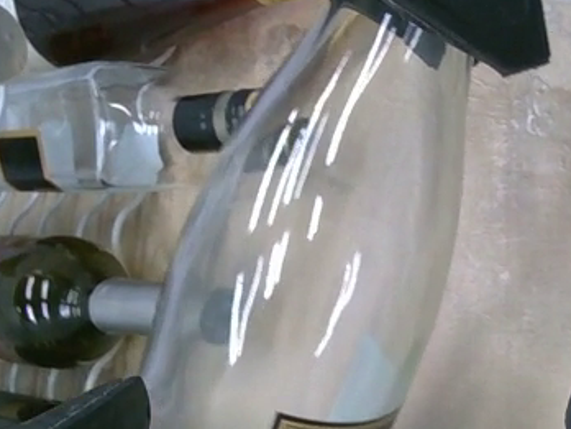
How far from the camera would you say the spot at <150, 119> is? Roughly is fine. 37 cm.
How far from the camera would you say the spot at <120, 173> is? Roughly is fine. 38 cm.
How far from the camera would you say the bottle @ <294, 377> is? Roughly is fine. 18 cm.
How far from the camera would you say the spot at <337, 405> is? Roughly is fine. 19 cm.
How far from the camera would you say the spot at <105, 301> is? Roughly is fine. 36 cm.
